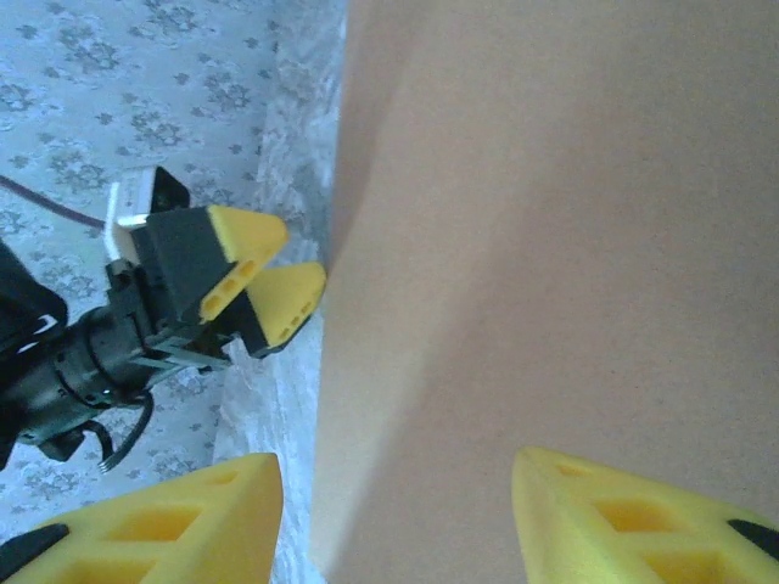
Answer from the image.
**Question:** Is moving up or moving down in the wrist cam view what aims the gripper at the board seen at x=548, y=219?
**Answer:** To line up on the board seen at x=548, y=219, the camera view shows the gripper should go up.

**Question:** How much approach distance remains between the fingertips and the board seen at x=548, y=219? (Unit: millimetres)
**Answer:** The forward offset of the board seen at x=548, y=219 from the gripper's fingertips along the gripper's pointing direction is 98 mm.

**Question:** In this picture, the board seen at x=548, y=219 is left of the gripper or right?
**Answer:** The side of the gripper that the board seen at x=548, y=219 is on is the right.

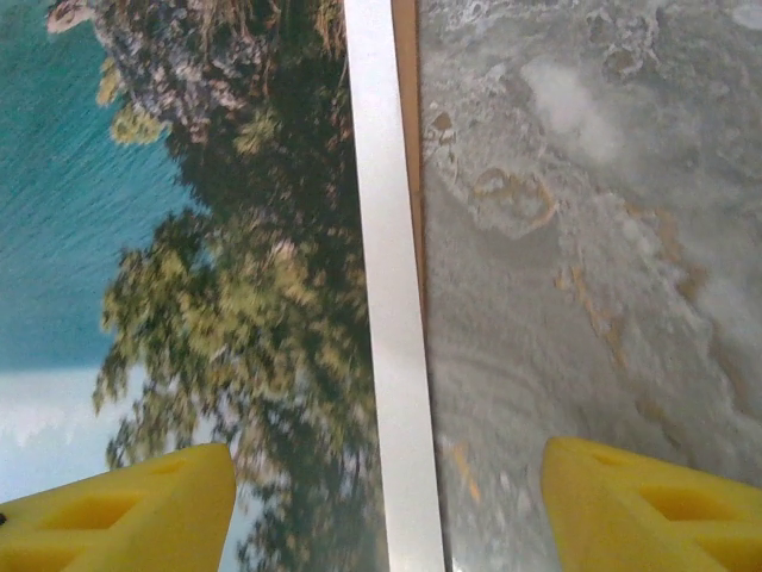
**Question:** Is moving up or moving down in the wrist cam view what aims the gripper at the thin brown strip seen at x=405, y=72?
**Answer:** To line up on the thin brown strip seen at x=405, y=72, the camera view shows the gripper should go up.

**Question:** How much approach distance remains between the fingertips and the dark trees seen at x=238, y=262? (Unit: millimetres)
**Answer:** The forward offset of the dark trees seen at x=238, y=262 from the gripper's fingertips along the gripper's pointing direction is 84 mm.

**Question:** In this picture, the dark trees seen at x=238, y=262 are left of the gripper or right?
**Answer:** The side of the gripper that the dark trees seen at x=238, y=262 is on is the left.

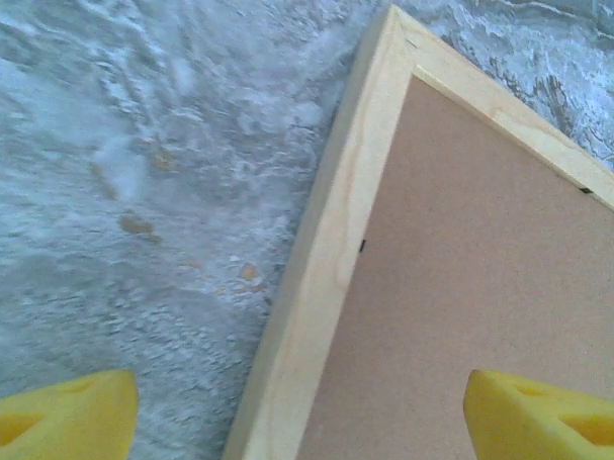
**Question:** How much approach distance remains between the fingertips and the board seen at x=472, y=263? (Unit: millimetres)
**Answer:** The forward offset of the board seen at x=472, y=263 from the gripper's fingertips along the gripper's pointing direction is 60 mm.

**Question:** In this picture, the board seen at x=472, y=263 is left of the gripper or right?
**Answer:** The side of the gripper that the board seen at x=472, y=263 is on is the right.

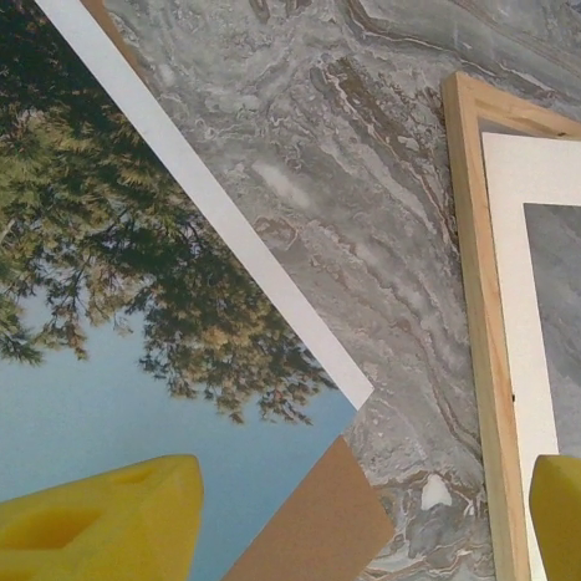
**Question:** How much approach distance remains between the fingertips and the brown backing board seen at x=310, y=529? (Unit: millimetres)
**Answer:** The forward offset of the brown backing board seen at x=310, y=529 from the gripper's fingertips along the gripper's pointing direction is 82 mm.

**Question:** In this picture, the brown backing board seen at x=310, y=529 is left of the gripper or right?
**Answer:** The side of the gripper that the brown backing board seen at x=310, y=529 is on is the left.

